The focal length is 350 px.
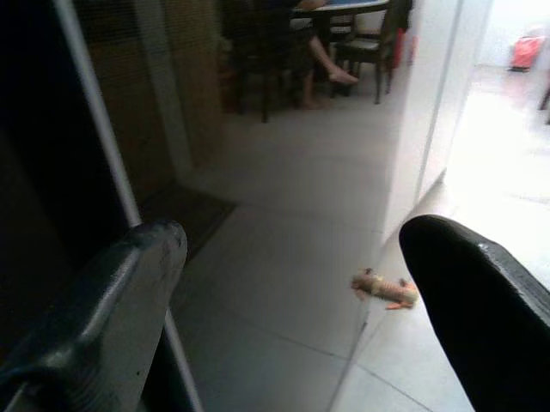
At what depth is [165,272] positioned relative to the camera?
0.086 meters

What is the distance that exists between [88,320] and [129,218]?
67mm

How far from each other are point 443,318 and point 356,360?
0.877 meters

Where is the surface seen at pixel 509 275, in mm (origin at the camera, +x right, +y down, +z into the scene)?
(45, 14, 67)

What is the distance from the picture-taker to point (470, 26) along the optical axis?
89.8 cm

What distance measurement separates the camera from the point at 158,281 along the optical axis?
81mm

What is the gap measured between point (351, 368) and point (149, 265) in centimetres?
81.2

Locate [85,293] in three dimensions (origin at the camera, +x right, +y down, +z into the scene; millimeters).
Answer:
(-34, 16, 63)

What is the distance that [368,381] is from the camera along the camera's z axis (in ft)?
2.723

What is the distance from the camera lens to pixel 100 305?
6.0cm

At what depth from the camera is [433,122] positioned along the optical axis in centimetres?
89.3

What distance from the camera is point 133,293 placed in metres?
0.069

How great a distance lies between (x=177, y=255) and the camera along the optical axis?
0.319 feet

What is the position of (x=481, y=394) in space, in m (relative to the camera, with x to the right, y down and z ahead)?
(0.041, 0.038, 0.069)

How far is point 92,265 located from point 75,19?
7.2cm

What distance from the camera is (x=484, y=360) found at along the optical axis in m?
0.069
